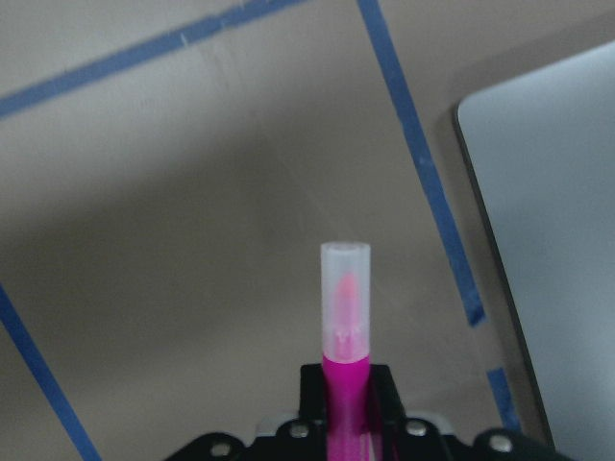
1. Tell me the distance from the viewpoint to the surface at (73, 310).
Roughly 23.4 cm from the viewpoint.
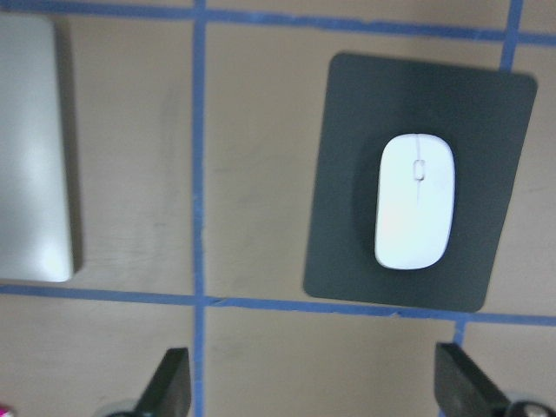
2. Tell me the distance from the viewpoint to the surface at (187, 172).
Roughly 33.3 cm from the viewpoint.
